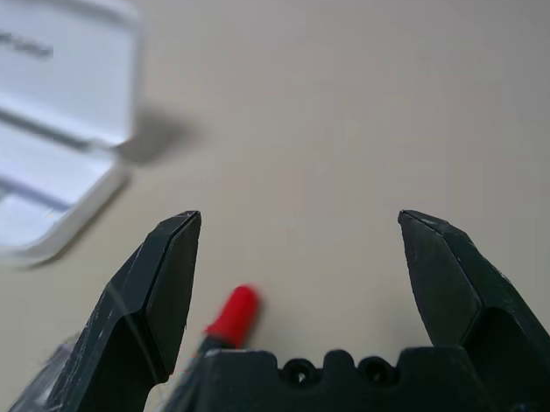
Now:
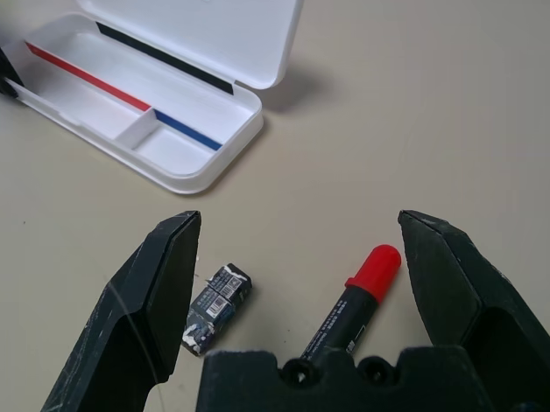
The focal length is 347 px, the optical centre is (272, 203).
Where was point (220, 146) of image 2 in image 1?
[69, 207]
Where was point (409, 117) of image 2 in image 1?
[268, 155]
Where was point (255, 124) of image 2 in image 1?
[113, 179]
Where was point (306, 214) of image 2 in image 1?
hidden
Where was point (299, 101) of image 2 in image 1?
[159, 151]
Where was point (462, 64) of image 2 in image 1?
[316, 101]
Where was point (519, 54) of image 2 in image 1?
[363, 90]
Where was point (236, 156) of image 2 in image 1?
[92, 214]
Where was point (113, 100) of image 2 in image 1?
out of view
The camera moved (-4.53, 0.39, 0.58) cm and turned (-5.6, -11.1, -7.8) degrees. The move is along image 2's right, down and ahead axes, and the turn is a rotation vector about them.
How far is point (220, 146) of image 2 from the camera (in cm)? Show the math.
In image 1: (69, 207)
Lens distortion: small
With the camera's turn undone = (69, 207) rotated by (5.6, 11.1, 7.8) degrees = (153, 153)
Parallax in x = 153 - 220 = -67 px
Pixels from centre = 153 - 272 = -119 px
Depth = (focal length * move right - pixels from centre * move ahead) / parallax = (347 * (-4.53) - (-119) * 0.58) / (-67) = (-1571.91 - (-69.02)) / (-67) = -1502.89 / (-67) = 22.4 cm
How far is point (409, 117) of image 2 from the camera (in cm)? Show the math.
In image 1: (268, 155)
Lens distortion: small
With the camera's turn undone = (268, 155) rotated by (5.6, 11.1, 7.8) degrees = (346, 123)
Parallax in x = 346 - 409 = -63 px
Pixels from centre = 346 - 272 = 74 px
Depth = (focal length * move right - pixels from centre * move ahead) / parallax = (347 * (-4.53) - 74 * 0.58) / (-63) = (-1571.91 - 42.92) / (-63) = -1614.83 / (-63) = 25.6 cm
